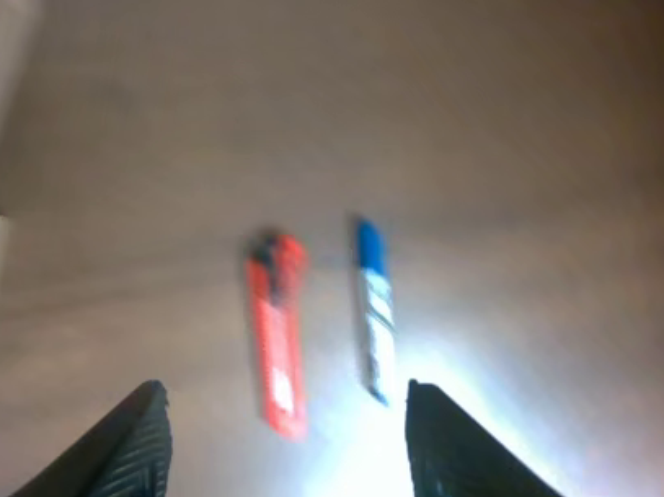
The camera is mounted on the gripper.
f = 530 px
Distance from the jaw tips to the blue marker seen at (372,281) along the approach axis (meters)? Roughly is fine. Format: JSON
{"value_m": 0.28}
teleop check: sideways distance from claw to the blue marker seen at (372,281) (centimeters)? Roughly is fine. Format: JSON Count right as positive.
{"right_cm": 6}
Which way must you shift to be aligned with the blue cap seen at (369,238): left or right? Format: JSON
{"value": "right"}
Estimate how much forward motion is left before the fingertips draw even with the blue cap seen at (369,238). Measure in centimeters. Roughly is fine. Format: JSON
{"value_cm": 30}
